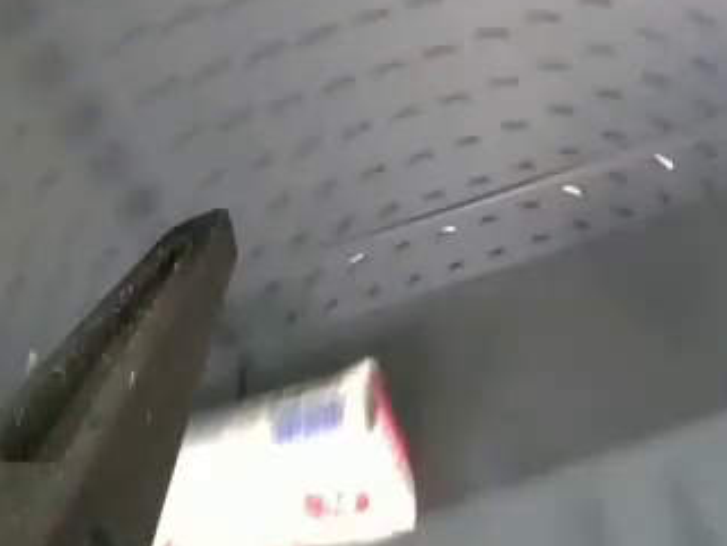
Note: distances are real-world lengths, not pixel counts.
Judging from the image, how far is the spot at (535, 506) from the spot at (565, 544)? Estimated: 22 millimeters.
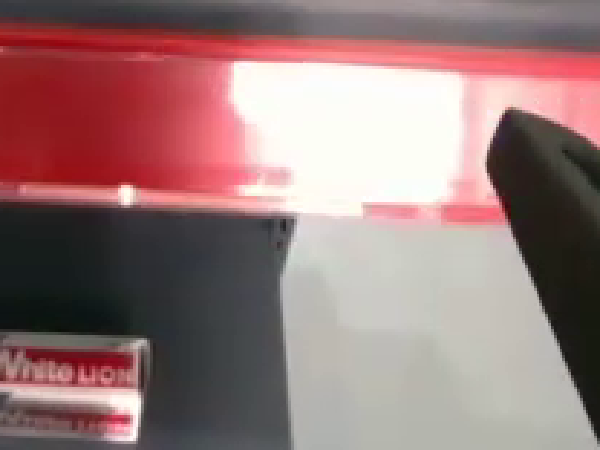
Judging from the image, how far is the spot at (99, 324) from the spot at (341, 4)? Estimated: 451 millimeters.
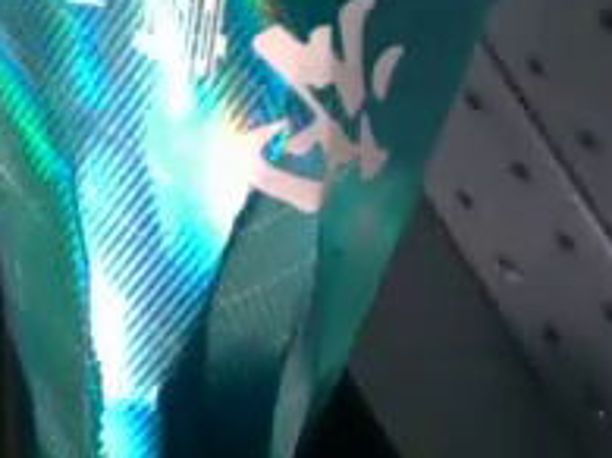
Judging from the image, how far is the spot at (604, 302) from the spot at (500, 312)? Estimated: 36 millimeters.
